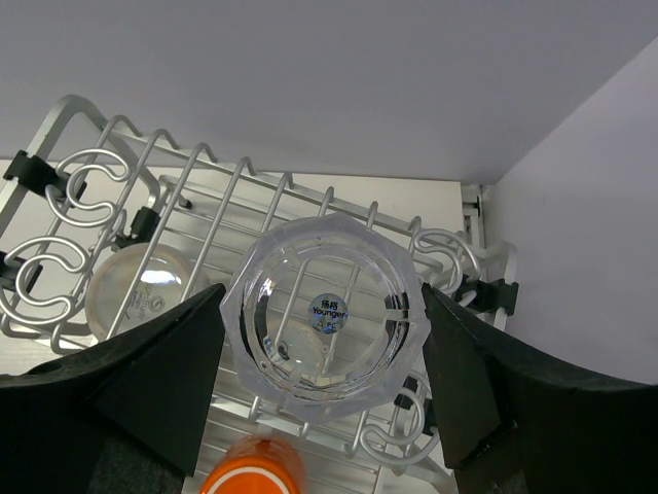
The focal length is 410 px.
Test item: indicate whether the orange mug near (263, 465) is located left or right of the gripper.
left
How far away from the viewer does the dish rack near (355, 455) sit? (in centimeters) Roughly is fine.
22
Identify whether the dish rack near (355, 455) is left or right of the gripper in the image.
right
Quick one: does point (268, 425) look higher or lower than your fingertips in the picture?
lower
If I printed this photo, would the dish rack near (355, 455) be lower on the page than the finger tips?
yes
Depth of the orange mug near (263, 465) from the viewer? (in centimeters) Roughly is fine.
31
